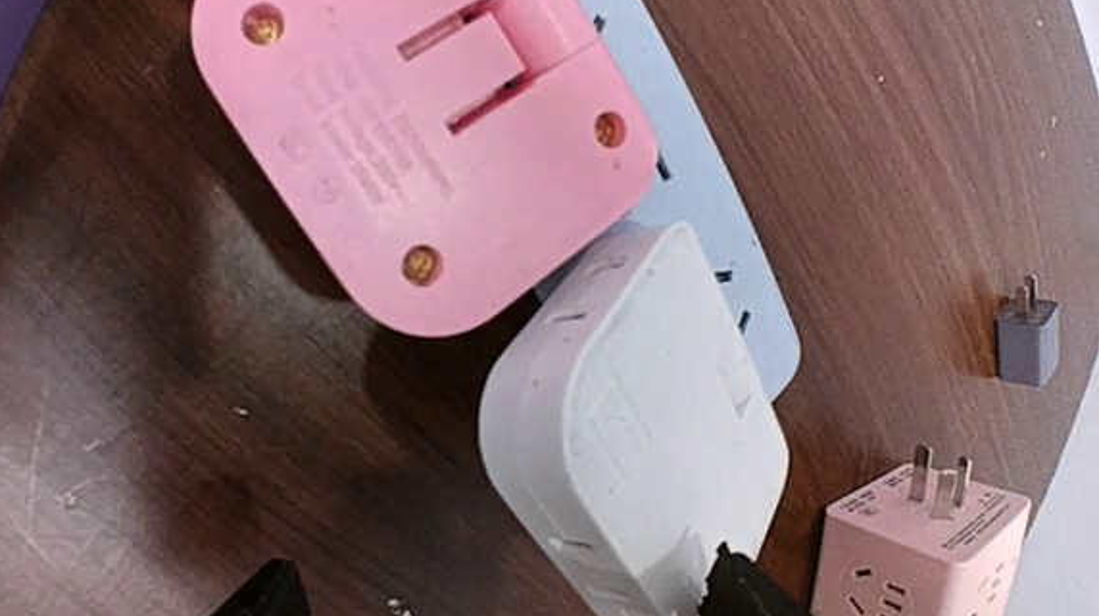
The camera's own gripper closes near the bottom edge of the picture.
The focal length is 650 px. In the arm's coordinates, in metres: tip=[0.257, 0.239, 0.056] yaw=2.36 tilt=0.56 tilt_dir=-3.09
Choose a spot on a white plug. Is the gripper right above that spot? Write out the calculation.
White plug: at (633, 444)
Going straight down, the gripper lands at: (422, 499)
Offset right in the image ≈ 0.016 m
Offset up in the image ≈ 0.026 m
Image right, in the arm's axes = (cos(yaw), sin(yaw)) = (cos(2.36), sin(2.36)) = (-0.710, 0.704)
Image up, in the arm's axes = (-sin(yaw), cos(yaw)) = (-0.704, -0.710)
Move = offset right · image right + offset up · image up = 0.016 · (-0.710, 0.704) + 0.026 · (-0.704, -0.710) = (-0.030, -0.007) m
New position = tip + move = (0.257, 0.239) + (-0.030, -0.007) = (0.227, 0.232) m
Distance to move = √((-0.030)² + (-0.007)²) = 0.031 m
Lined up (within 0.02 m)? 0.031 ≥ 0.02, so no
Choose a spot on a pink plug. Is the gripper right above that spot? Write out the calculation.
Pink plug: at (402, 56)
Going straight down, the gripper lands at: (422, 499)
Offset right in the image ≈ -0.015 m
Offset up in the image ≈ 0.081 m
Image right, in the arm's axes = (cos(yaw), sin(yaw)) = (cos(2.36), sin(2.36)) = (-0.710, 0.704)
Image up, in the arm's axes = (-sin(yaw), cos(yaw)) = (-0.704, -0.710)
Move = offset right · image right + offset up · image up = -0.015 · (-0.710, 0.704) + 0.081 · (-0.704, -0.710) = (-0.046, -0.068) m
New position = tip + move = (0.257, 0.239) + (-0.046, -0.068) = (0.211, 0.171) m
Distance to move = √((-0.046)² + (-0.068)²) = 0.082 m
Lined up (within 0.02 m)? 0.082 ≥ 0.02, so no
